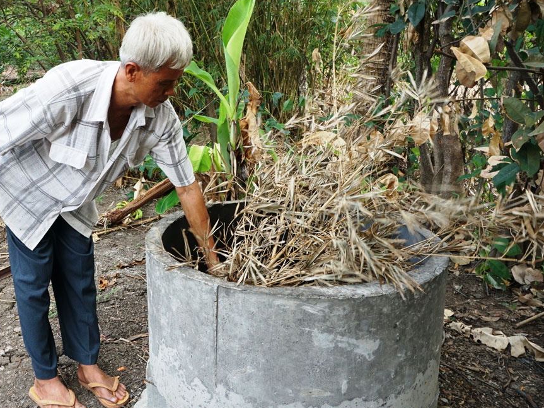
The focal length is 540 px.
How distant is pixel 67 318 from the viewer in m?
1.87

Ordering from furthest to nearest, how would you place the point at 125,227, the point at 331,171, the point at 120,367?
the point at 125,227
the point at 120,367
the point at 331,171

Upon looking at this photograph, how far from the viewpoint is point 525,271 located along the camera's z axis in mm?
2528

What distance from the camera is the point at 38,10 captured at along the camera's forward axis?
379 centimetres

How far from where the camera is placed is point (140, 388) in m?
1.92

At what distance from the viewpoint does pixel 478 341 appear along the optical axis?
2236 millimetres

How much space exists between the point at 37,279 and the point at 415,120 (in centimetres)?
122

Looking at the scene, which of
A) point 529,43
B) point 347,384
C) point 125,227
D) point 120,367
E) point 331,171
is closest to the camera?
point 347,384

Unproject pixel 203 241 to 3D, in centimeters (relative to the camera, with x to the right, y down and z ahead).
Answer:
(-20, 11, 156)

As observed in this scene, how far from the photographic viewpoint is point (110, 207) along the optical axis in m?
3.43

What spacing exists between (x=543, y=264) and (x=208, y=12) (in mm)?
2278

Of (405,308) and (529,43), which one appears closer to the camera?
(405,308)

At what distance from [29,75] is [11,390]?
390 centimetres

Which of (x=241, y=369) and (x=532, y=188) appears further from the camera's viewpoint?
(x=532, y=188)

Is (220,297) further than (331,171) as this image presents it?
No

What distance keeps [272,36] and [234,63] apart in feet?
4.80

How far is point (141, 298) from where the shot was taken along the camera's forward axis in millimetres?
2482

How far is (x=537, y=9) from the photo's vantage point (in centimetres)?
130

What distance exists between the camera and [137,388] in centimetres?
192

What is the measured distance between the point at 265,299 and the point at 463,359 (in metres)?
1.26

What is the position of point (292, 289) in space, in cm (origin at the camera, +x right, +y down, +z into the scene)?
(5, 20, 124)

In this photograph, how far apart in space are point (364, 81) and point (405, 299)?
90 cm

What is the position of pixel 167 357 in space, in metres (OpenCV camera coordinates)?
(-0.28, 0.41, 1.45)
